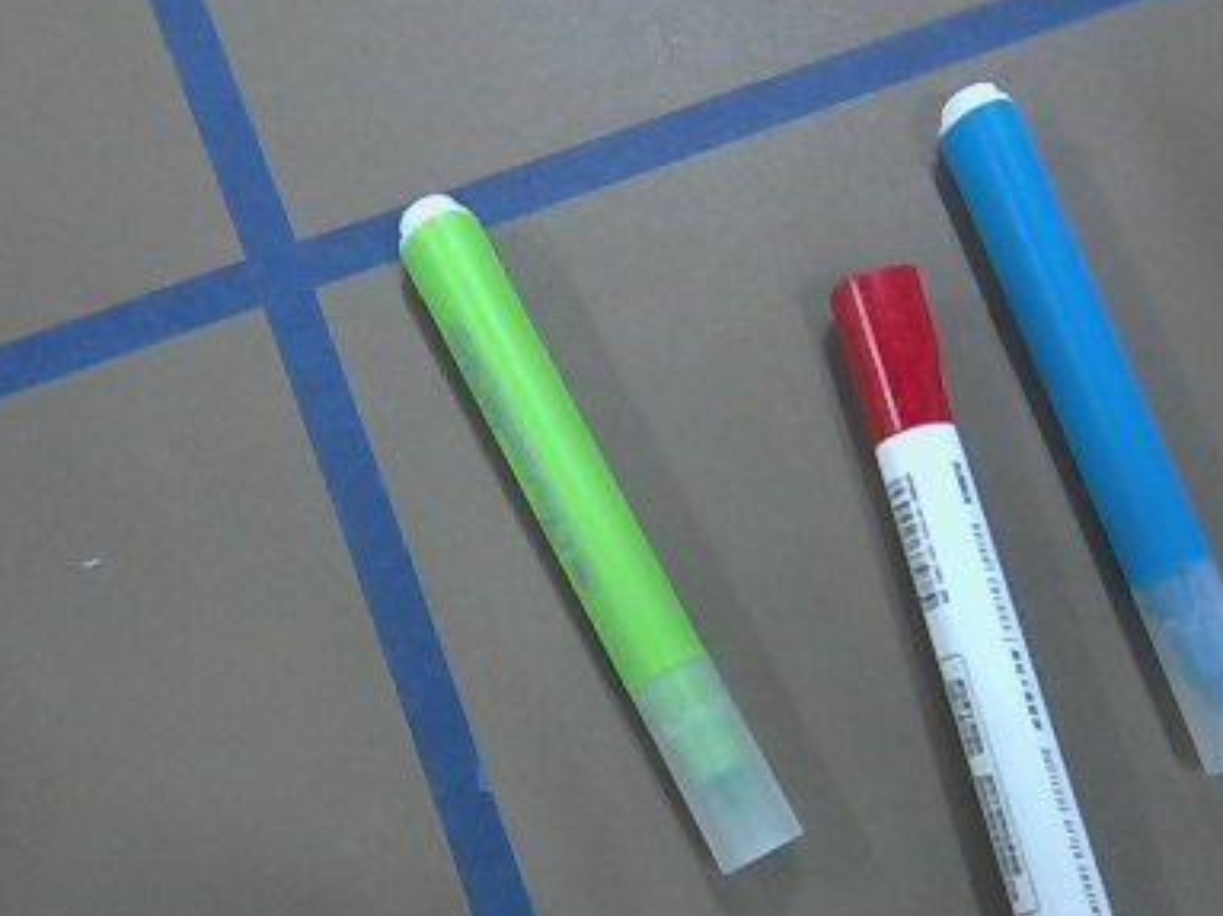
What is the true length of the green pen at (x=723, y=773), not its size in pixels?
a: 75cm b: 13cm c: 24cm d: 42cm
b
